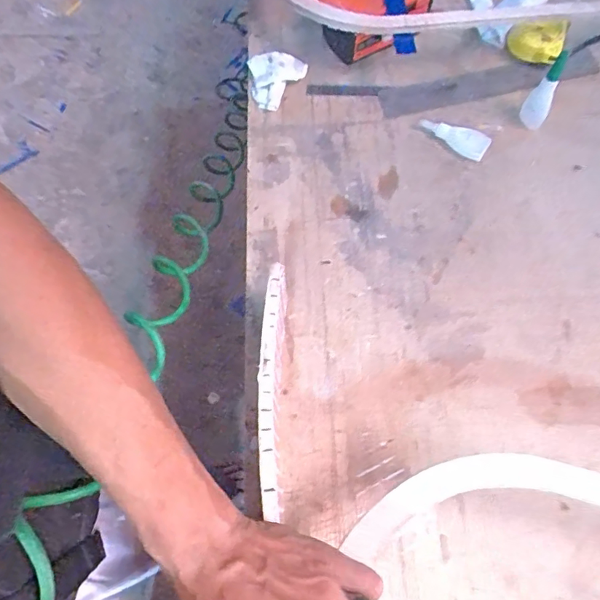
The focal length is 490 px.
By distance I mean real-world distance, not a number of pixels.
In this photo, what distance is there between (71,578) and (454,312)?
412 mm

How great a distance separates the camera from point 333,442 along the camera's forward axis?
0.465m

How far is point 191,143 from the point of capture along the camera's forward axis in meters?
1.536

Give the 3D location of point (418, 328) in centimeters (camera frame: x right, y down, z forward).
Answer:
(12.1, 2.9, 50.4)

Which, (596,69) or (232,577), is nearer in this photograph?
(232,577)

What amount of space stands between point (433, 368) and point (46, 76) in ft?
5.975

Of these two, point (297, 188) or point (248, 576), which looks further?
point (297, 188)

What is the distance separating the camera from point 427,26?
0.566m

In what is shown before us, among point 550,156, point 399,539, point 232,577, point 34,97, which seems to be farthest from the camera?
point 34,97

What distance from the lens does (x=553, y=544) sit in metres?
0.420

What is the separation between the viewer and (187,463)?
317 mm

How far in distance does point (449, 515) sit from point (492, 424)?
0.310 feet

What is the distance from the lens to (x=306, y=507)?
440mm

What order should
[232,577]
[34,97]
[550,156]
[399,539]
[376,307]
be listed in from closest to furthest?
[232,577] → [399,539] → [376,307] → [550,156] → [34,97]

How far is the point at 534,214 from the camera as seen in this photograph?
545 mm

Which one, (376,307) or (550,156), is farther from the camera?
(550,156)

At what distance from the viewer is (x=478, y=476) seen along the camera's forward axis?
0.358 meters

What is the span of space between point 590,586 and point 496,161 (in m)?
0.433

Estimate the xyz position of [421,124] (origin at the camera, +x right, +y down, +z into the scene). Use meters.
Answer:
(0.144, -0.209, 0.584)

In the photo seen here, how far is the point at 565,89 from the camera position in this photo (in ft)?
1.912

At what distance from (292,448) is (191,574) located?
17.3 cm

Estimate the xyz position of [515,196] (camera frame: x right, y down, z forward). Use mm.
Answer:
(244, -116, 555)

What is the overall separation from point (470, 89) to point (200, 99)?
123.2 centimetres
